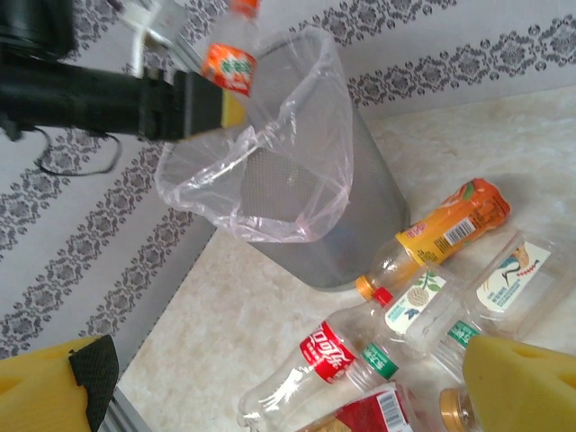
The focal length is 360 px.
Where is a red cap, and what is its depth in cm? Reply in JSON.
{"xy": [382, 296], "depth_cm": 42.7}
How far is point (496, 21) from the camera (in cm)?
47.7
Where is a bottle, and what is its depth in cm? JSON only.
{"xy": [477, 209], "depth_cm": 40.6}
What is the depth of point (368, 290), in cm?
44.8
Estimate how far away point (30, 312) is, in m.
0.672
